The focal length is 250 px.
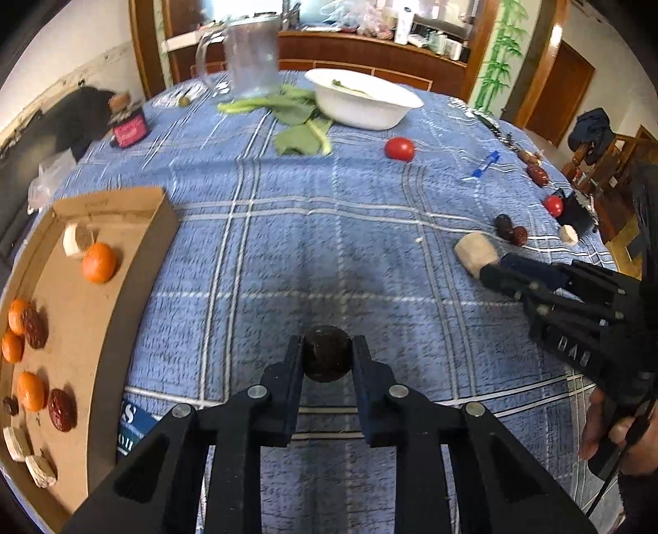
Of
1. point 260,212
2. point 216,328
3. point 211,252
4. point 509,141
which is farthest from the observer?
point 509,141

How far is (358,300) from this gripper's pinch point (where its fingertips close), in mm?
41

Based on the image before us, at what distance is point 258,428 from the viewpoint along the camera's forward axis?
0.063 metres

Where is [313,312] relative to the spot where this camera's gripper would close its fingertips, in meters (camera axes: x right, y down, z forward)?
(-0.008, -0.013, 0.023)

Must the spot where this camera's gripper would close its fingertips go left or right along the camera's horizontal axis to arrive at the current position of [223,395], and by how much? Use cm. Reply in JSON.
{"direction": "left", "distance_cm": 5.9}

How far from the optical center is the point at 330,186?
212mm

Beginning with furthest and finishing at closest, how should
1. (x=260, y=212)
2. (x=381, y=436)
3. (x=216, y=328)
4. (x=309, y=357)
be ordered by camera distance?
1. (x=260, y=212)
2. (x=216, y=328)
3. (x=309, y=357)
4. (x=381, y=436)

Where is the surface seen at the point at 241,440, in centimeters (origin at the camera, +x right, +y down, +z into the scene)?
(-2.3, 4.3, 5.3)

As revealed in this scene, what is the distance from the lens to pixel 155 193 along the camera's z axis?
149 mm

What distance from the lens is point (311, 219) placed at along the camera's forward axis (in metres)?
0.191

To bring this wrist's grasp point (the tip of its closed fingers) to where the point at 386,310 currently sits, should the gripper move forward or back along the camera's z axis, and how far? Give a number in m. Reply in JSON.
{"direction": "forward", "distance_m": 0.027}

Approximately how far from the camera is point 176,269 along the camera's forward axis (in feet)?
0.527

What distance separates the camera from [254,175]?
21.4 cm

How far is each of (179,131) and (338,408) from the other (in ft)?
1.230

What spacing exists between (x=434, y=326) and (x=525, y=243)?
0.166 m

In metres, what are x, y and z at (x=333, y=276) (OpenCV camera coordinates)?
(0.004, 0.000, 0.167)

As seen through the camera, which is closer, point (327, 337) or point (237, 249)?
point (327, 337)

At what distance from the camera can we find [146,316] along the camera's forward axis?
0.461 ft

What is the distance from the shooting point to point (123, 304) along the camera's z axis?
114 millimetres

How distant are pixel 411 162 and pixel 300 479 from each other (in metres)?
0.296

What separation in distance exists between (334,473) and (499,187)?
31.3 cm

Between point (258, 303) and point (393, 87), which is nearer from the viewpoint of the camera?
point (258, 303)

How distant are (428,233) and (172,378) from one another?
0.702 ft

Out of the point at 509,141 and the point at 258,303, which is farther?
the point at 509,141

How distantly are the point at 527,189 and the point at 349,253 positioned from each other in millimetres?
293

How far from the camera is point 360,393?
0.082 metres

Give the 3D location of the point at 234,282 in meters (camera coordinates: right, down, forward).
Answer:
(-0.062, 0.004, 0.159)
